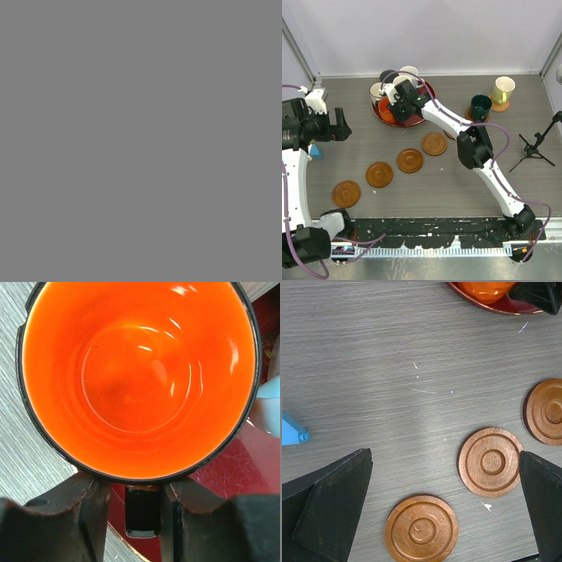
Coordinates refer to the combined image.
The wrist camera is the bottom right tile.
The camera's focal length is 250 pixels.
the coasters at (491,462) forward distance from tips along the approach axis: 0.124m
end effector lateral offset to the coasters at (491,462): right by 0.070m
